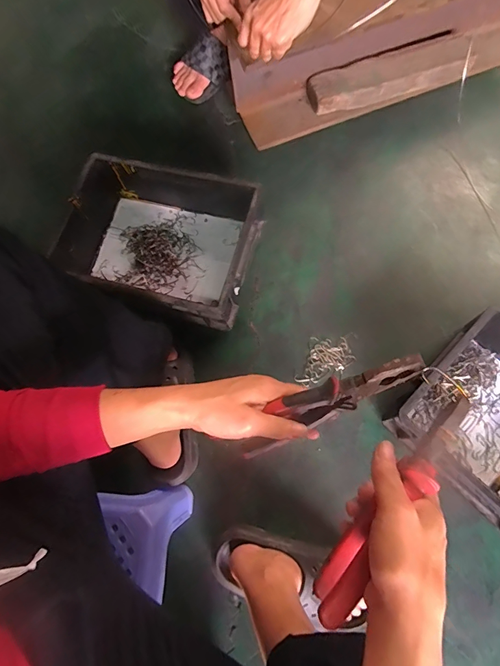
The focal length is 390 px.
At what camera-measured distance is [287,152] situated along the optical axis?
821 mm

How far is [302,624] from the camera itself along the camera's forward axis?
44.7 cm

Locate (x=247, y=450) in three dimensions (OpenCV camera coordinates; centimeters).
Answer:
(-0.4, 20.1, 66.3)

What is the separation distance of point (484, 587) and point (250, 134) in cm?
96.1

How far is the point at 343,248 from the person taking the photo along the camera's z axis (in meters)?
0.76

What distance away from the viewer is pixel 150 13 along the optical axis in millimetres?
973

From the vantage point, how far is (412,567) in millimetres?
227

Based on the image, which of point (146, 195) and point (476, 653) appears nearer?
point (476, 653)

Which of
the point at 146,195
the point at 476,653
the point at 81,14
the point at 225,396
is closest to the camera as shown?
the point at 225,396

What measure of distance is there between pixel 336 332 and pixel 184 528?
422mm

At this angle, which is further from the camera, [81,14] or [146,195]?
[81,14]

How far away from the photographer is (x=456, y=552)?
606 millimetres

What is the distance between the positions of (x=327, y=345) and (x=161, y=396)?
42.0 cm

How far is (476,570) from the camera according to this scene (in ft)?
1.94

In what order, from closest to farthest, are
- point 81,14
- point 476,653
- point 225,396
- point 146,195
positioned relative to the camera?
point 225,396 < point 476,653 < point 146,195 < point 81,14

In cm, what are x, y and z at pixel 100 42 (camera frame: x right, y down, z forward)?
(-38.0, -74.0, 98.6)

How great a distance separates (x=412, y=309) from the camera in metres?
0.72

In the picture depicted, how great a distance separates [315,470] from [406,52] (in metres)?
0.90

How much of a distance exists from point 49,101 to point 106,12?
0.889 feet

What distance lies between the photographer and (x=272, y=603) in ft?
1.56

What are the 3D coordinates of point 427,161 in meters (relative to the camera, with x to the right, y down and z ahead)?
(0.369, -0.357, 0.804)

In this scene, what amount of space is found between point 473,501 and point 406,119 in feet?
2.50

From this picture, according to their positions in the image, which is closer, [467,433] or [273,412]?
[273,412]
